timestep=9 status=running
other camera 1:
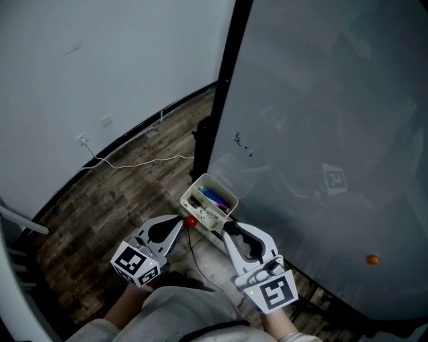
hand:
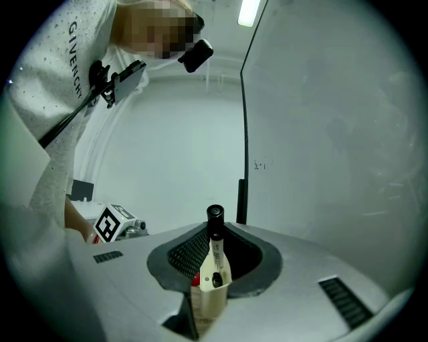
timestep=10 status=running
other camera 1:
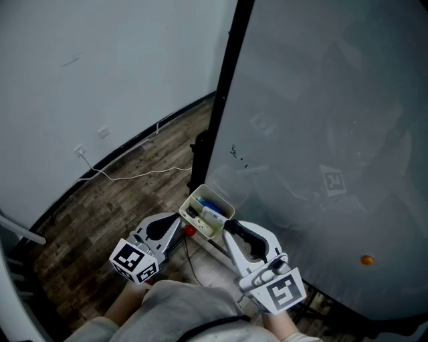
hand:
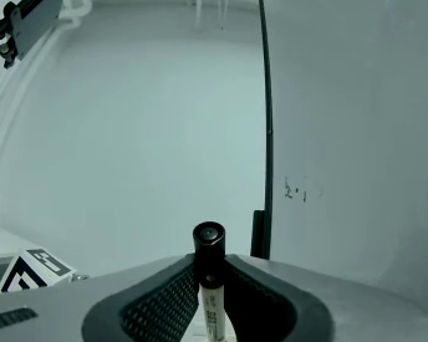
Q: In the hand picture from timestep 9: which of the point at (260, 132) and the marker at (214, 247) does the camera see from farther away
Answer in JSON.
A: {"value": "point at (260, 132)"}
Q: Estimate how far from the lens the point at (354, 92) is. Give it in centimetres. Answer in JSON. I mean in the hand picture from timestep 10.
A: {"value_cm": 12}
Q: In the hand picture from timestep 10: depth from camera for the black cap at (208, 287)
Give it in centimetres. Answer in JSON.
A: {"value_cm": 11}
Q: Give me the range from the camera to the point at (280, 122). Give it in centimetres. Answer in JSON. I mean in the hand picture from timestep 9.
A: {"value_cm": 15}
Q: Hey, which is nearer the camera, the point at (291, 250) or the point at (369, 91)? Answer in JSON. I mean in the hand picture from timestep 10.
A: {"value": "point at (369, 91)"}
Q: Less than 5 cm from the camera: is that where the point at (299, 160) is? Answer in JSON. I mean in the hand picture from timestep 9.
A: {"value": false}
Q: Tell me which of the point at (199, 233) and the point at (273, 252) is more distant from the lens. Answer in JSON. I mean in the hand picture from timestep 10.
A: {"value": "point at (273, 252)"}
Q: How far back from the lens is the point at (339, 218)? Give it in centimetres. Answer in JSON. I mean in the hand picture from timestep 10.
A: {"value_cm": 13}
